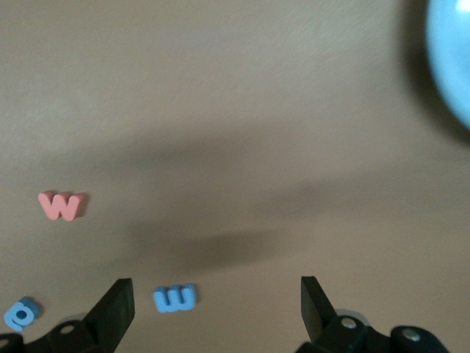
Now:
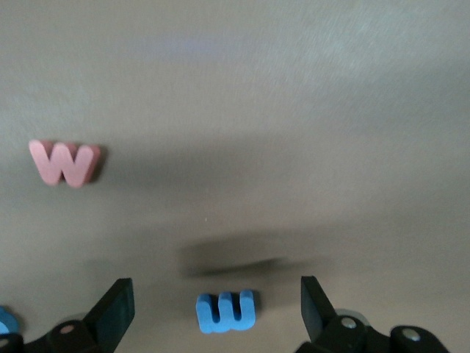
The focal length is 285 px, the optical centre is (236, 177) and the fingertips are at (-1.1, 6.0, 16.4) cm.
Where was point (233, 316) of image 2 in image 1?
[179, 301]
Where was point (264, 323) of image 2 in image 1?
[202, 305]
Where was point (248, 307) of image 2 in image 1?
[188, 294]
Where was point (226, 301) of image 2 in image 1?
[173, 291]
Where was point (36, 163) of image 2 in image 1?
[43, 207]
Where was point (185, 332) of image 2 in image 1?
[149, 312]
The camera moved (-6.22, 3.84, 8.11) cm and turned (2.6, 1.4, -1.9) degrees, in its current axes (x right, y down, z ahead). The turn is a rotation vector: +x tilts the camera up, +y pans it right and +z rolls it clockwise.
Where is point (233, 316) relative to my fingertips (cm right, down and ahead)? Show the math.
Match in image 1: (179, 301)
Lens distortion: small
Without the rotation = (179, 301) rotated by (-2.6, -1.4, 1.9) degrees = (166, 315)
Disparity in x = 166 − 233 = -67 px
Pixels from centre = 166 − 236 = -70 px
Depth = (focal length × move right − pixels from centre × move ahead) ÷ disparity = (285 × (-6.22) − (-70) × 8.11) ÷ (-67) = (-1772.7 − (-567.7)) ÷ (-67) = -1205 ÷ (-67) = 18.0 cm
Right of the camera = (x − centre x) × depth ÷ focal length = (233 − 236) × 18.0 ÷ 285 = -0.2 cm
Down from the camera = (y − centre y) × depth ÷ focal length = (316 − 177) × 18.0 ÷ 285 = 8.8 cm
Offset = (right, down, depth) − fingertips = (-0.2, 8.8, 18.0) − (-1.1, 6.0, 16.4) = (0.9, 2.8, 1.6) cm
Would closing now pinch that exact spot? no
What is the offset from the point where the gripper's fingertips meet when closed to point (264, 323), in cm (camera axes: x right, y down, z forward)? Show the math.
Match in image 1: (202, 305)
Lens distortion: small
Without the rotation = (202, 305) rotated by (-2.6, -1.4, 1.9) degrees = (190, 320)
Disparity in x = 190 − 264 = -74 px
Pixels from centre = 190 − 236 = -46 px
Depth = (focal length × move right − pixels from centre × move ahead) ÷ disparity = (285 × (-6.22) − (-46) × 8.11) ÷ (-74) = (-1772.7 − (-373.06)) ÷ (-74) = -1399.64 ÷ (-74) = 18.9 cm
Right of the camera = (x − centre x) × depth ÷ focal length = (264 − 236) × 18.9 ÷ 285 = 1.9 cm
Down from the camera = (y − centre y) × depth ÷ focal length = (323 − 177) × 18.9 ÷ 285 = 9.7 cm
Offset = (right, down, depth) − fingertips = (1.9, 9.7, 18.9) − (-1.1, 6.0, 16.4) = (3.0, 3.7, 2.5) cm
Would closing now pinch that exact spot? no
